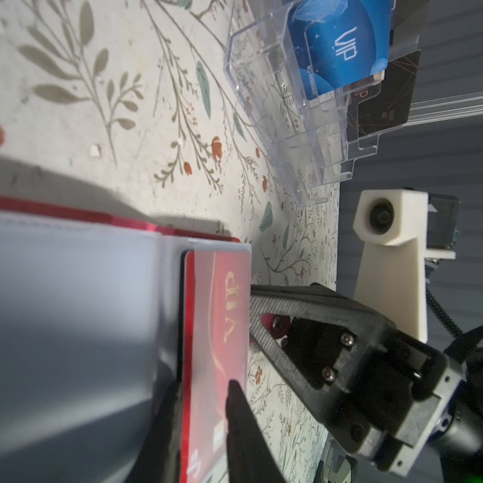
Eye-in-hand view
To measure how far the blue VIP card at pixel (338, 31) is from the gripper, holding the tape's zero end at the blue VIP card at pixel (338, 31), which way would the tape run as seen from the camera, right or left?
left
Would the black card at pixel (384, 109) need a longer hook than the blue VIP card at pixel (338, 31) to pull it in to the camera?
yes
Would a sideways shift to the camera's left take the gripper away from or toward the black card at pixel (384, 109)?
away from
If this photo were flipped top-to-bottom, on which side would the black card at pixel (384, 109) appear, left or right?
right
